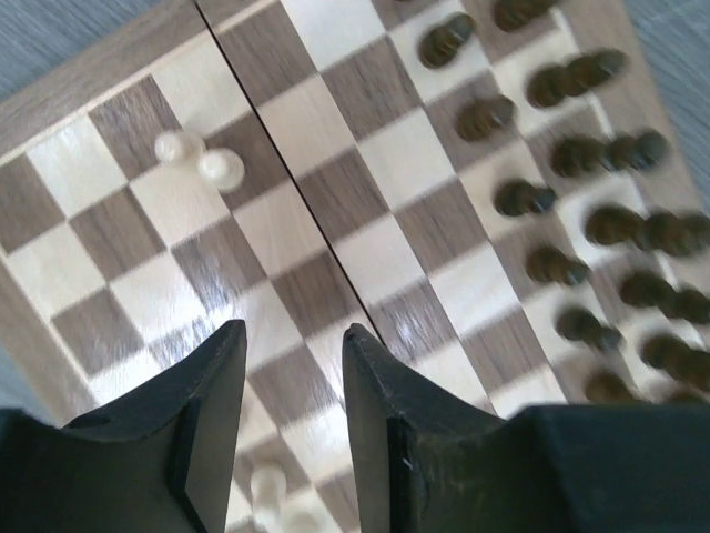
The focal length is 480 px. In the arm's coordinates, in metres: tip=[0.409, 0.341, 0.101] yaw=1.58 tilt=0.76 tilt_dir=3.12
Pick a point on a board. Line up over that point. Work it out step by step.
Board: at (104, 258)
Spot straight below the gripper: (288, 302)
Offset right in the image ≈ -0.076 m
Offset up in the image ≈ 0.019 m
Image right, in the arm's axes = (cos(yaw), sin(yaw)) = (cos(1.58), sin(1.58)) = (-0.009, 1.000)
Image up, in the arm's axes = (-sin(yaw), cos(yaw)) = (-1.000, -0.009)
Move = offset right × image right + offset up × image up = -0.076 × (-0.009, 1.000) + 0.019 × (-1.000, -0.009) = (-0.018, -0.076) m
Target = tip + move = (0.409, 0.341) + (-0.018, -0.076) = (0.391, 0.265) m
Distance to move = √((-0.018)² + (-0.076)²) = 0.078 m
Lined up already (within 0.02 m)? 0.078 ≥ 0.02, so no
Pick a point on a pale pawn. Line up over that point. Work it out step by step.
Pale pawn: at (219, 161)
Spot straight below the gripper: (288, 302)
Offset right in the image ≈ -0.025 m
Offset up in the image ≈ 0.054 m
Image right, in the arm's axes = (cos(yaw), sin(yaw)) = (cos(1.58), sin(1.58)) = (-0.009, 1.000)
Image up, in the arm's axes = (-sin(yaw), cos(yaw)) = (-1.000, -0.009)
Move = offset right × image right + offset up × image up = -0.025 × (-0.009, 1.000) + 0.054 × (-1.000, -0.009) = (-0.054, -0.025) m
Target = tip + move = (0.409, 0.341) + (-0.054, -0.025) = (0.355, 0.316) m
Distance to move = √((-0.054)² + (-0.025)²) = 0.060 m
Lined up already (within 0.02 m)? 0.060 ≥ 0.02, so no
